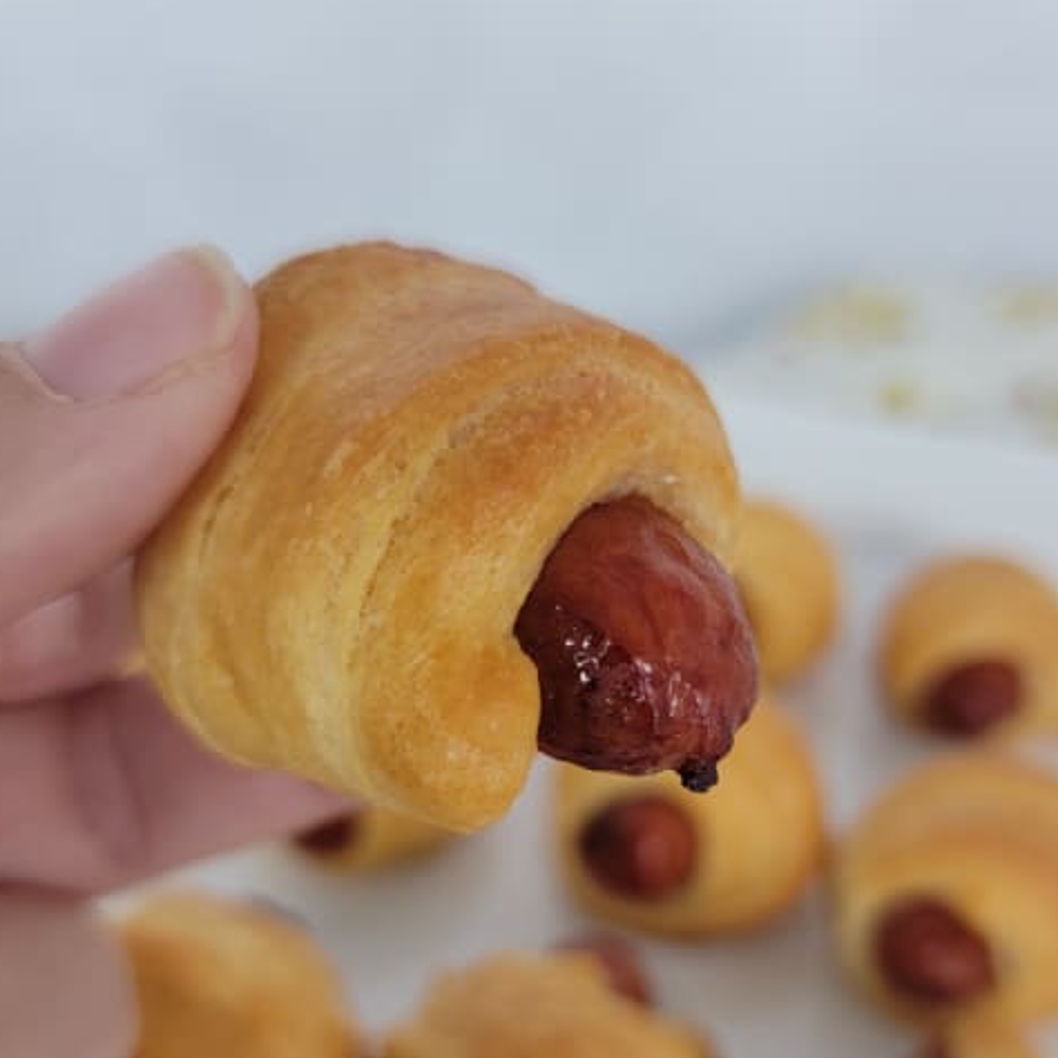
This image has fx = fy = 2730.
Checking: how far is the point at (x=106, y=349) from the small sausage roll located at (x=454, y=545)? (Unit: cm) 3.6 centimetres
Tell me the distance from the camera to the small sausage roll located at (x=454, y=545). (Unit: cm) 17.9 centimetres
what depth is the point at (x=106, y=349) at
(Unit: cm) 19.9 centimetres
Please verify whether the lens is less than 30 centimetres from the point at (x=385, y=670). Yes
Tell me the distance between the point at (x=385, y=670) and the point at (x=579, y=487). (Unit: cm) 1.8 centimetres
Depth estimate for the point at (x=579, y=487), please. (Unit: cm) 18.3 centimetres
